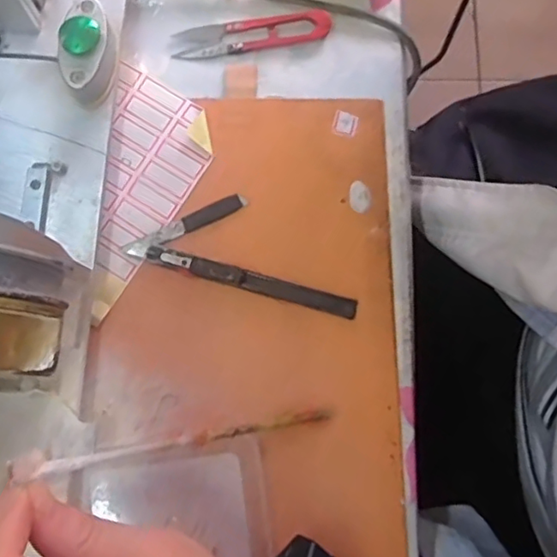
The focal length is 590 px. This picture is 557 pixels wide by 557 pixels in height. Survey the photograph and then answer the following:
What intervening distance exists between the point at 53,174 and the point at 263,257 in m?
0.134

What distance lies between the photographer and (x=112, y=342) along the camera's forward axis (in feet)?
1.138

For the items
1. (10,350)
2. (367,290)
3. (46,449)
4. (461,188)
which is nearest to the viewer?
(10,350)

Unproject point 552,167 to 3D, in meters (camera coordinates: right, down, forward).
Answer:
(0.216, -0.088, 0.475)

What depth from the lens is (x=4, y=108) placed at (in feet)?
1.143

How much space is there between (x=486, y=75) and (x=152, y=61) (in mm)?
912

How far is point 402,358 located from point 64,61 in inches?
10.29

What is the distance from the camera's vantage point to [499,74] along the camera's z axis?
1112 millimetres

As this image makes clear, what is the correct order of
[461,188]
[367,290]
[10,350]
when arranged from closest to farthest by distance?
1. [10,350]
2. [367,290]
3. [461,188]

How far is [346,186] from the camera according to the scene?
0.367 m

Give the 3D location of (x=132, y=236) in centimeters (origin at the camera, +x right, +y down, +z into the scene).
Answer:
(-8.9, -2.5, 35.7)

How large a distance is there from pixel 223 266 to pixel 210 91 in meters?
0.117

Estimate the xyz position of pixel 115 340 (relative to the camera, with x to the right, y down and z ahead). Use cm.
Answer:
(-9.6, 3.6, 34.7)

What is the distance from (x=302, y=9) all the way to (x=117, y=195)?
0.563ft

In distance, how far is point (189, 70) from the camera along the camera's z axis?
37.5 centimetres

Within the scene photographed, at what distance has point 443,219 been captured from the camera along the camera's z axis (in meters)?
0.396

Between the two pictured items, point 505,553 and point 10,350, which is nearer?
point 10,350

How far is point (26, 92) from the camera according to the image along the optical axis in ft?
1.145

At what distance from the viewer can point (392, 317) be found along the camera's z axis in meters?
0.360

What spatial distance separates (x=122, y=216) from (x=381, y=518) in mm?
228

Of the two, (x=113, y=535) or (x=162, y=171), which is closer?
(x=113, y=535)

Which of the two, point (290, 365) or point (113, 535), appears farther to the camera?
point (290, 365)

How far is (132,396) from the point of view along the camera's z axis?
0.346 metres
